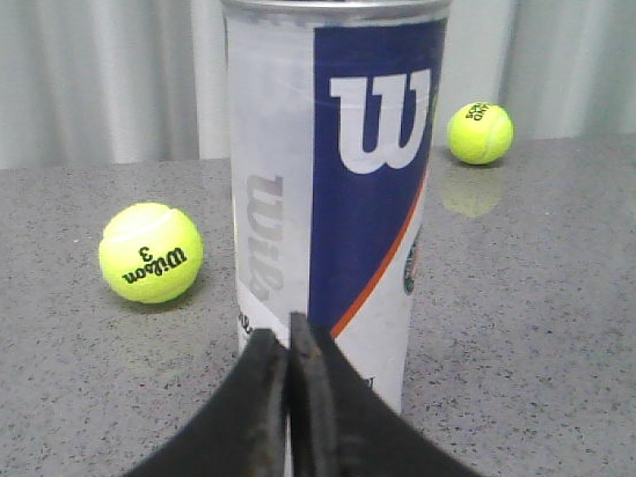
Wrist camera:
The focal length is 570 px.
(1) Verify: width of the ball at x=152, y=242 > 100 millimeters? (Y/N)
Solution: N.
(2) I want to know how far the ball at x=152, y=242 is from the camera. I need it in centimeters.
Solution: 35.8 centimeters.
